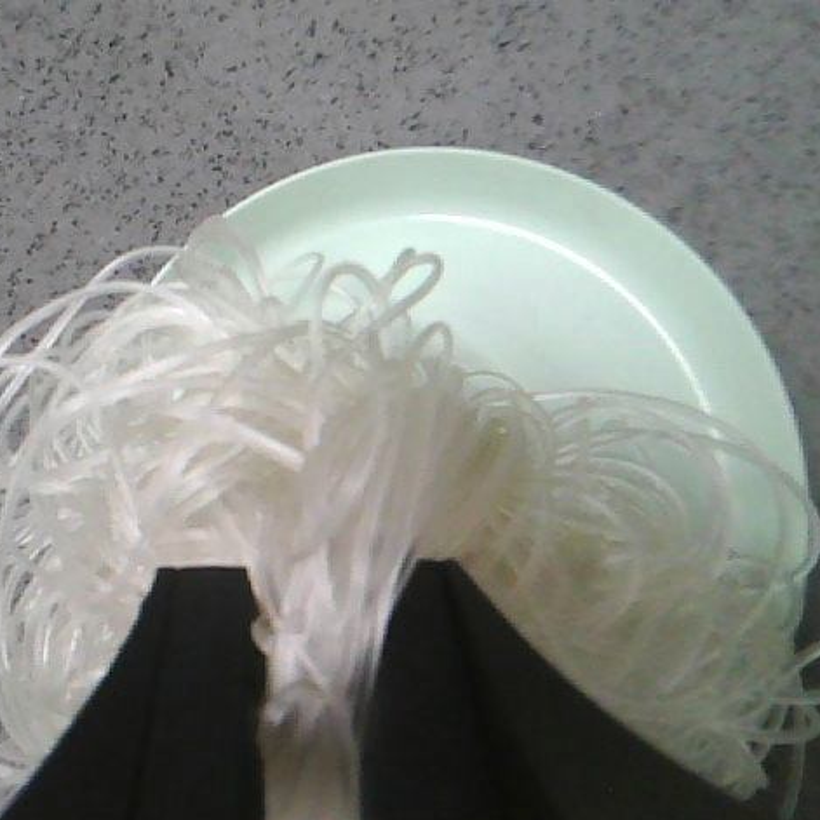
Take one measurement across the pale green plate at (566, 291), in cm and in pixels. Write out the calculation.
Actual size ~ 13.7 cm
Edge pixels: (277, 182), (771, 361)
Size in the image = sqrt((771 - 277)**2 + (361 - 182)**2) = 525 px
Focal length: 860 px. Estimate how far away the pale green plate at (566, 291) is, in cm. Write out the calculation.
Distance from the camera = focal length * actual size / size in the image = 860 * 13.7 / 525 = 22.4 cm
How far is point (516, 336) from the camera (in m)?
0.24
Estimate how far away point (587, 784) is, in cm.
7.0
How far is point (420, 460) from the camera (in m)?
0.12
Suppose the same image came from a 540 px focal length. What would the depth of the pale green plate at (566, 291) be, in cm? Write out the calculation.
Distance from the camera = focal length * actual size / size in the image = 540 * 13.7 / 525 = 14.1 cm
